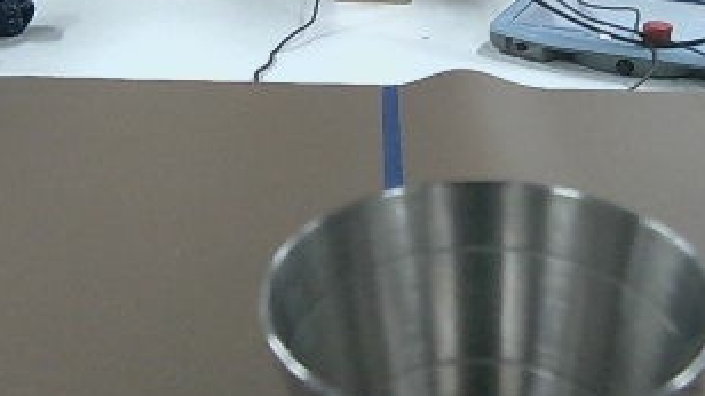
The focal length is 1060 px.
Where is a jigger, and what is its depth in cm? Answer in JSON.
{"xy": [495, 346], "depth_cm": 20.3}
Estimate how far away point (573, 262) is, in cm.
19.9
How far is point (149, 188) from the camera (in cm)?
53.1
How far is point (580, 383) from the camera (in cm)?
19.7
